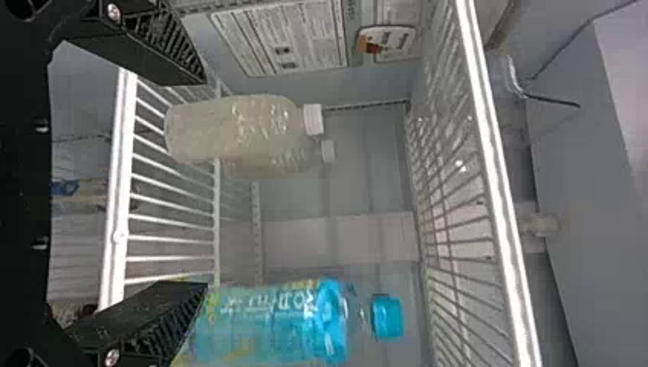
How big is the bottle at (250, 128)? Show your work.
Physical size ≈ 15.7 cm
Endpoints: (165, 130), (322, 127)
Size in pixels = √((322 - 165)² + (130 - 127)²) = 157 px
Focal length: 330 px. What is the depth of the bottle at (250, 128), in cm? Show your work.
Depth = focal length · physical size / size in pixels = 330 · 15.7 / 157 = 33.0 cm
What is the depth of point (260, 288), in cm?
27.0
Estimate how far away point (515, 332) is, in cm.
20.5
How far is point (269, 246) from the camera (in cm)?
57.3
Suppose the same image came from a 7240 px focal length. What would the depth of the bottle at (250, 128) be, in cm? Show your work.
Depth = focal length · physical size / size in pixels = 7240 · 15.7 / 157 = 724.0 cm
